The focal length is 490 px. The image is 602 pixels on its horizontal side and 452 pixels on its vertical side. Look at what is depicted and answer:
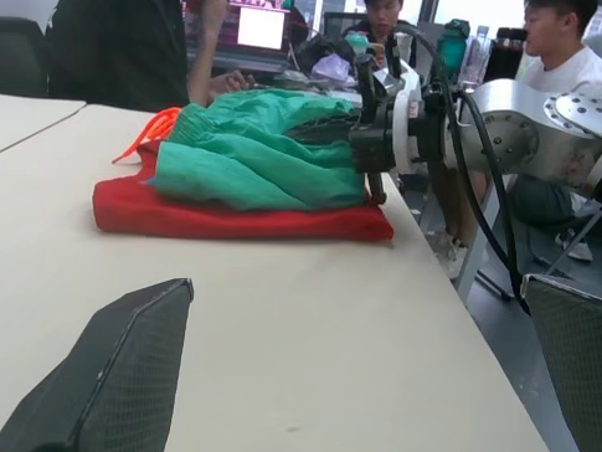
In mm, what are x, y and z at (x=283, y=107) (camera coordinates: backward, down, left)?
(-446, -107, 16)

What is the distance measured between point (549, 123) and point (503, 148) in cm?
3.3

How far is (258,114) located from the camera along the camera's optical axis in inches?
17.09

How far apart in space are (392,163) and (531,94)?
109mm

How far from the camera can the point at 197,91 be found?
1.133 m

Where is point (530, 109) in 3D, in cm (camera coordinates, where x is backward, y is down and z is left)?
(-33.6, -8.0, -15.8)

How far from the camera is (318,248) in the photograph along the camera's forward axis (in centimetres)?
37.4

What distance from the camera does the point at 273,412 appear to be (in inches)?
8.17

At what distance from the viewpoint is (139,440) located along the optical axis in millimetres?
70

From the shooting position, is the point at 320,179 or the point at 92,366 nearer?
the point at 92,366

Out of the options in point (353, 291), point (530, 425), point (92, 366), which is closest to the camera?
point (92, 366)

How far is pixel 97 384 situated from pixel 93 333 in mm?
12

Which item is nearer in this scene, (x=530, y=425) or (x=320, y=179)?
(x=530, y=425)

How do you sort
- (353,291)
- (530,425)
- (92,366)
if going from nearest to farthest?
(92,366), (530,425), (353,291)

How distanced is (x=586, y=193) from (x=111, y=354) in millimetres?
362

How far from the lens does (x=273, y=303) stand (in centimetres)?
29.3

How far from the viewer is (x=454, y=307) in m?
0.326

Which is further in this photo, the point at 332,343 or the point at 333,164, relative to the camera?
the point at 333,164

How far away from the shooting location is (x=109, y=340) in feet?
0.225

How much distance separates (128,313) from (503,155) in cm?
32.3

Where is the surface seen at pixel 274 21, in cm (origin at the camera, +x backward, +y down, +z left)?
(-151.9, -62.6, 8.1)

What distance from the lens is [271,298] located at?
0.297m

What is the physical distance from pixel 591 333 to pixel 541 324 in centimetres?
1.9
